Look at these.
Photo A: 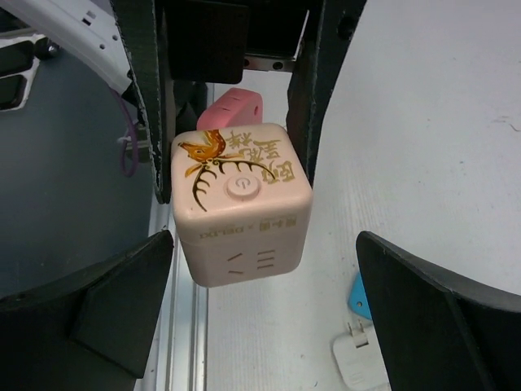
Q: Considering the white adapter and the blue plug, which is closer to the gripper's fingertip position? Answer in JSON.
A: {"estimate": "white adapter"}
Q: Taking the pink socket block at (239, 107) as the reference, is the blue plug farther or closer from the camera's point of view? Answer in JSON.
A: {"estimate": "farther"}
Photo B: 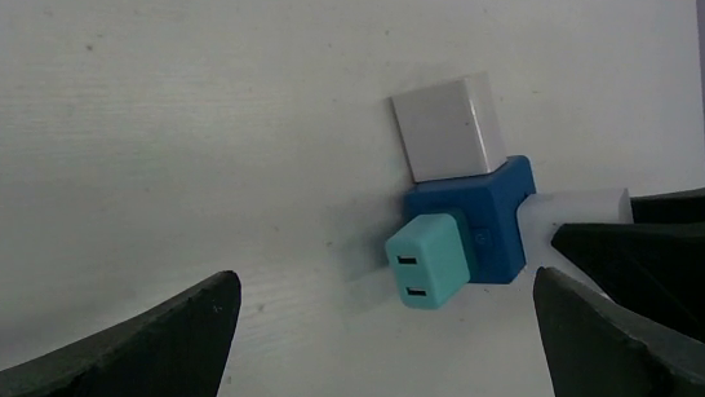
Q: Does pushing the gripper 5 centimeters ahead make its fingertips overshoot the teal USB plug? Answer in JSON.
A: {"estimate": false}
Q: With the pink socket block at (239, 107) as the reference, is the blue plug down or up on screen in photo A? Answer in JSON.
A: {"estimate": "down"}
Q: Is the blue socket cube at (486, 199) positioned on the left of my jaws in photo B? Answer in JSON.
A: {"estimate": false}
